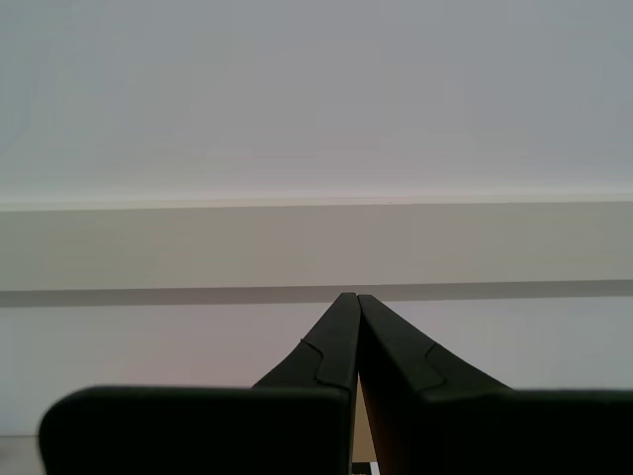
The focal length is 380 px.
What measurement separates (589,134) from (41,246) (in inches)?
28.11

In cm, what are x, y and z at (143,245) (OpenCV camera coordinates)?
(-23.0, 0.8, 49.1)

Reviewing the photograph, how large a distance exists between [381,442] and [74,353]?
67.3 centimetres

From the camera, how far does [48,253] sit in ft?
1.630

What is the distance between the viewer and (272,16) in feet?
1.414

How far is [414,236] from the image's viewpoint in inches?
19.07

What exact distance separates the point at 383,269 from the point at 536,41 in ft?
1.062

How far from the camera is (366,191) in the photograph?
19.39 inches

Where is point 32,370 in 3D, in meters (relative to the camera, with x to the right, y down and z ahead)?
(-0.466, 0.210, 0.608)

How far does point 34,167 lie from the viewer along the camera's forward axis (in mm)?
485

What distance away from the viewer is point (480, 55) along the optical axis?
44.4 cm

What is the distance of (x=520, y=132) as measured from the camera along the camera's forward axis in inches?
18.55

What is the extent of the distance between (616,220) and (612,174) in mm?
59

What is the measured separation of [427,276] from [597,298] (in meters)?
0.264

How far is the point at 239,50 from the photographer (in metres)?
0.442

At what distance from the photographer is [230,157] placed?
0.481m

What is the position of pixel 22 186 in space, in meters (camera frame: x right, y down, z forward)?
(-0.390, -0.069, 0.492)

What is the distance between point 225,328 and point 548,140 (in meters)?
0.514
